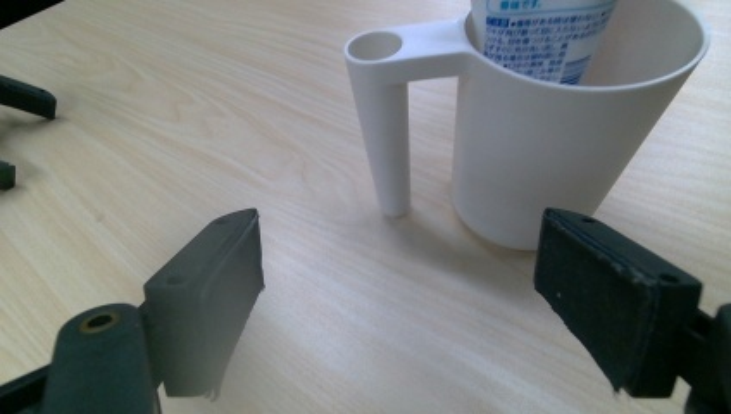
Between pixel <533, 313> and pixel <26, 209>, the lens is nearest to pixel <533, 313>.
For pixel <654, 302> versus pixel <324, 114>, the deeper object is pixel <324, 114>.
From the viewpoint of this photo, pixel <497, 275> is 7.1 in away.
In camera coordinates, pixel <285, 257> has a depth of 7.9 in.
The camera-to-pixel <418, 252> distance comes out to 7.6 in.
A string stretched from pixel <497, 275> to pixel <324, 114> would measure 6.5 in.
